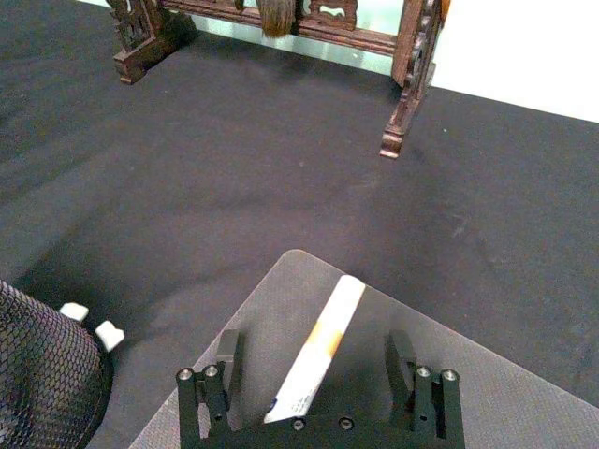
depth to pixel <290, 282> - 20.9 centimeters
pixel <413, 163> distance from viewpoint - 26.1 centimeters
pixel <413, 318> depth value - 19.2 centimeters
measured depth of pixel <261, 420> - 17.2 centimeters
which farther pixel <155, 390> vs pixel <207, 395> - pixel <155, 390>
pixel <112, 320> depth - 20.2 centimeters
